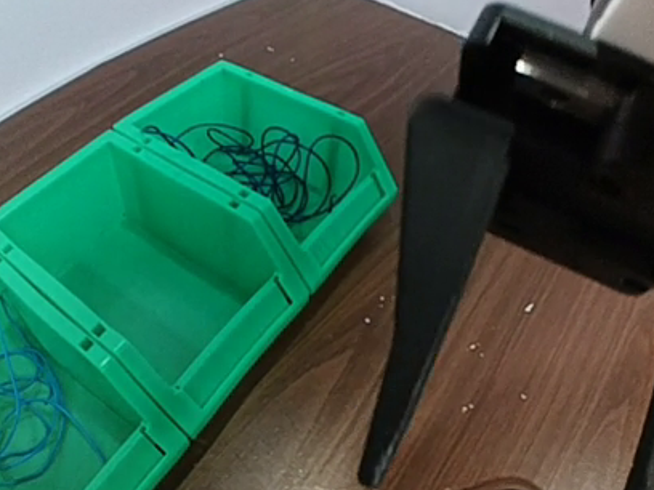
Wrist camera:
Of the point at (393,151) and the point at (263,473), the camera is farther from the point at (393,151).
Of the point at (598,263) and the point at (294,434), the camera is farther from the point at (294,434).
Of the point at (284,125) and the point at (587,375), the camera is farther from the point at (284,125).
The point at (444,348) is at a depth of 35.8 cm.
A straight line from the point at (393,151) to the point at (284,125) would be 11.8 cm long.
